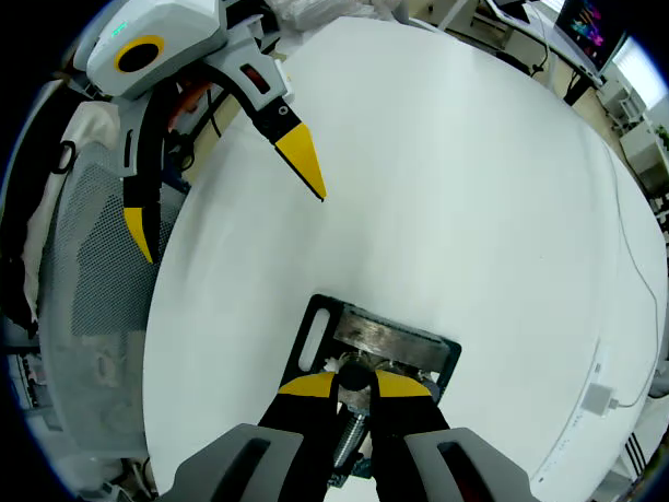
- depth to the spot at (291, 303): 19.1 centimetres
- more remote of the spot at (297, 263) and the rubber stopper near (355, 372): the spot at (297, 263)
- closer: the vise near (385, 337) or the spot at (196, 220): the vise near (385, 337)
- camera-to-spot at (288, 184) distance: 21.3 centimetres
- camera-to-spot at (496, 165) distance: 19.8 centimetres
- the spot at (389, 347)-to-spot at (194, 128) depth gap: 92.8 centimetres
